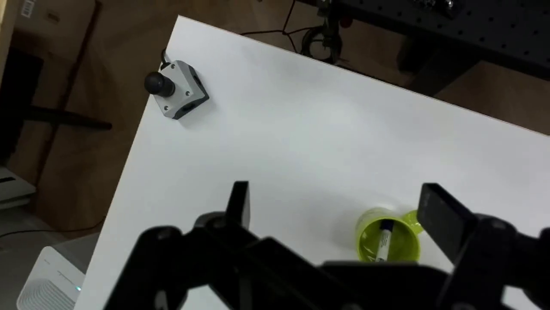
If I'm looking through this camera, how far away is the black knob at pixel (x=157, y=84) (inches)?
About 20.8 inches from the camera.
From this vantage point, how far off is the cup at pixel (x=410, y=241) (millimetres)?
468 millimetres from the camera.
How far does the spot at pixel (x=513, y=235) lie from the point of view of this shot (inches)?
Looks like 4.3 inches.
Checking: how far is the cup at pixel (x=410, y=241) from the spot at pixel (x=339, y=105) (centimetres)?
24.9 centimetres or so.
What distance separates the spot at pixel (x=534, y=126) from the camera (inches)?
Its depth is about 47.9 inches.
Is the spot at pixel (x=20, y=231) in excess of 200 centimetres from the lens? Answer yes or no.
No.
